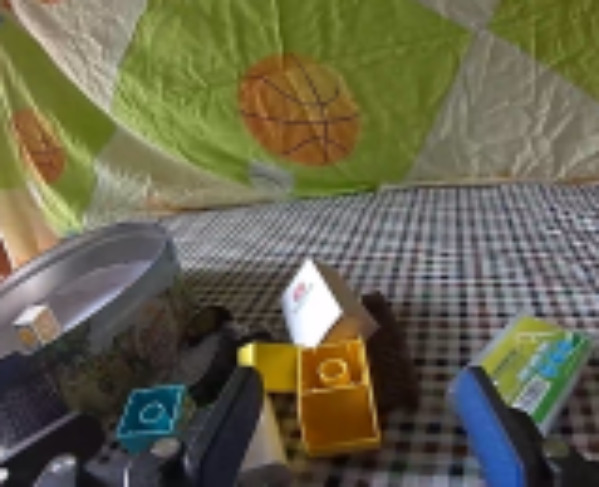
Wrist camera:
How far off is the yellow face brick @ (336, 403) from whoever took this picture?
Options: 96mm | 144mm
144mm
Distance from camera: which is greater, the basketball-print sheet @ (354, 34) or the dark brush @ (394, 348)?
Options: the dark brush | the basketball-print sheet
the basketball-print sheet
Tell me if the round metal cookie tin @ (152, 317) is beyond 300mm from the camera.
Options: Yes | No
No
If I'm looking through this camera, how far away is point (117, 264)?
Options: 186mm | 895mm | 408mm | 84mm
408mm
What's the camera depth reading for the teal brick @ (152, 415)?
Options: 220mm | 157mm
157mm
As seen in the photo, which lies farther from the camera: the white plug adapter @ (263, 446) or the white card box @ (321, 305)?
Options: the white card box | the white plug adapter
the white card box
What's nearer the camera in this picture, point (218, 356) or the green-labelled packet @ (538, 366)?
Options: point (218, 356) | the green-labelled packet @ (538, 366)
the green-labelled packet @ (538, 366)
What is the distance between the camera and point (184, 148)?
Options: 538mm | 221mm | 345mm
538mm
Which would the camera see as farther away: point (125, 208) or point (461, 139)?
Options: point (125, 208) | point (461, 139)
point (125, 208)
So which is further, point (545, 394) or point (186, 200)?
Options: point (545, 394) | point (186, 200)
point (186, 200)
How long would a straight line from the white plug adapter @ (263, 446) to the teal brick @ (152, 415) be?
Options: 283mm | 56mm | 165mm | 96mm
56mm
